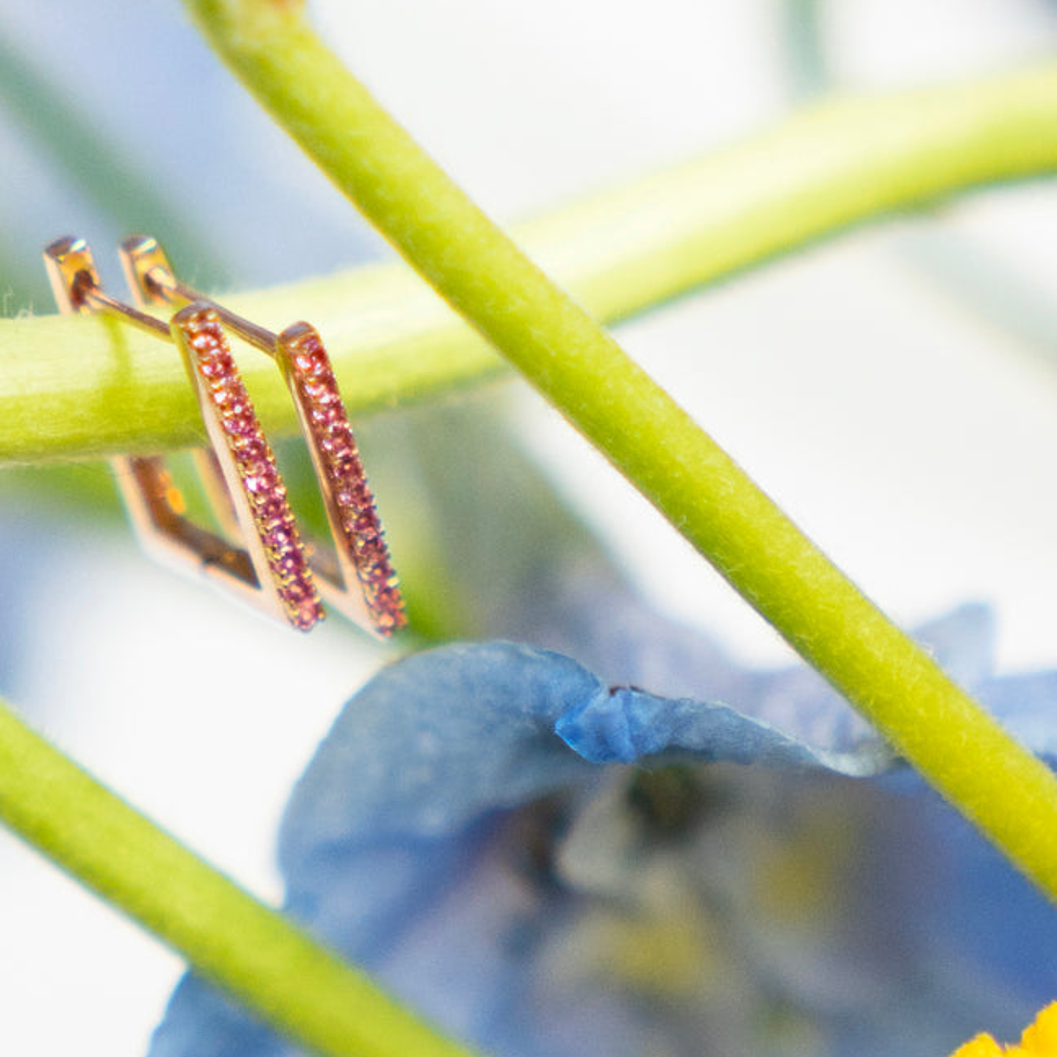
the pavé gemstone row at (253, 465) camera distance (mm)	98
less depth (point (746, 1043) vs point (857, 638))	point (857, 638)
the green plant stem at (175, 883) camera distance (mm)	92
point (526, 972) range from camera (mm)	115
